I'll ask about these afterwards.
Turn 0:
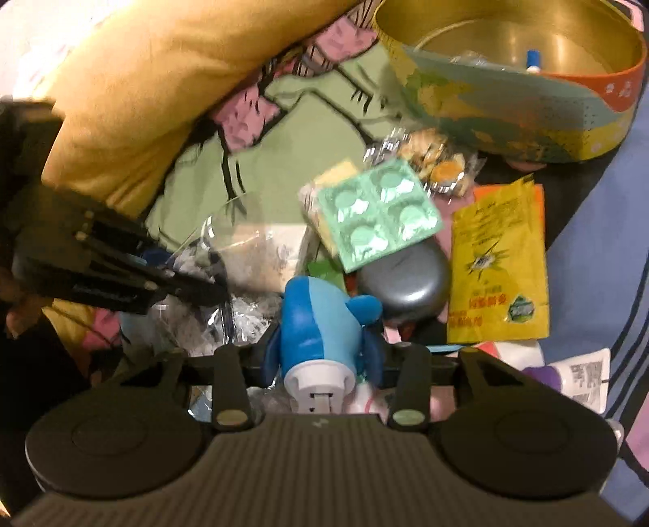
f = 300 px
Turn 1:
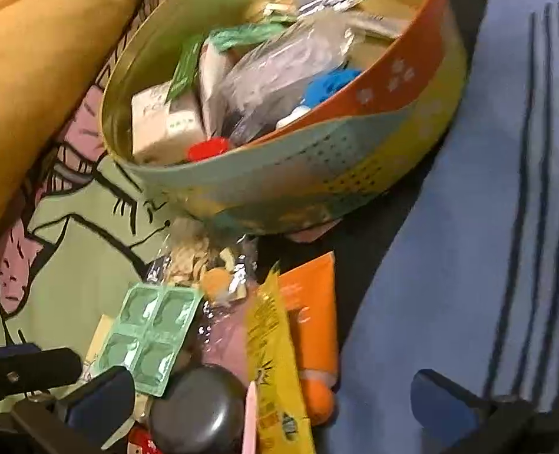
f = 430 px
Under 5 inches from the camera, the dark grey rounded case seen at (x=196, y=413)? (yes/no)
No.
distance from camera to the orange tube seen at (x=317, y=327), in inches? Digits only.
8.5
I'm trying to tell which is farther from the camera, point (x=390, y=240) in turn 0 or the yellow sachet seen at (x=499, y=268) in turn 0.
point (x=390, y=240) in turn 0
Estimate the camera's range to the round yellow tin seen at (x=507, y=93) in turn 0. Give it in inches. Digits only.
5.7
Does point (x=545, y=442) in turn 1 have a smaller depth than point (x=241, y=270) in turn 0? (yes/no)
Yes.
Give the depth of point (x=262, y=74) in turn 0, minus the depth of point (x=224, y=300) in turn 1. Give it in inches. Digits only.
5.1
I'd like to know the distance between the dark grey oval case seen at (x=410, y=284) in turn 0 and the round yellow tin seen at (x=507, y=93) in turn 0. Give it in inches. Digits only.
5.5
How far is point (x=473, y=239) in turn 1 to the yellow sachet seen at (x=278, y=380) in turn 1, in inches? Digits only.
4.7
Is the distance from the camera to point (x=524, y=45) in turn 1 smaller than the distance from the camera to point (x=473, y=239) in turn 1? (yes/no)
No.
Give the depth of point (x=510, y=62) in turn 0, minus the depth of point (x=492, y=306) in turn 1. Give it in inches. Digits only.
1.7
